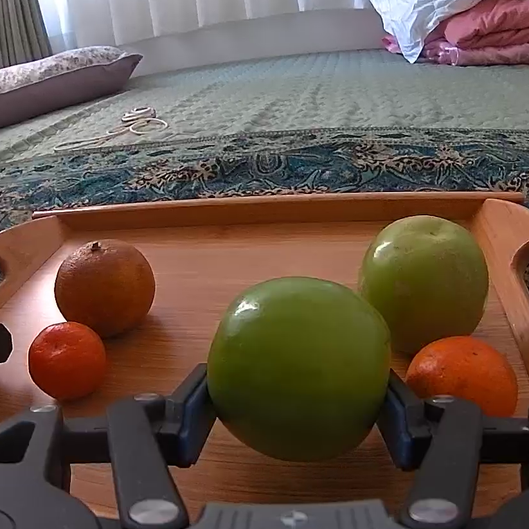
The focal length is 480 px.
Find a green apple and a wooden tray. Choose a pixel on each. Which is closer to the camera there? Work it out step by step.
Green apple: at (299, 355), depth ≈ 11.0 cm
Wooden tray: at (206, 251), depth ≈ 30.6 cm
Compare the depths: 11.0 < 30.6
Closer: green apple
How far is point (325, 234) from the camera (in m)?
0.311
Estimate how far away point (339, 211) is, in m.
0.324
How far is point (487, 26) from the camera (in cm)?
105.5
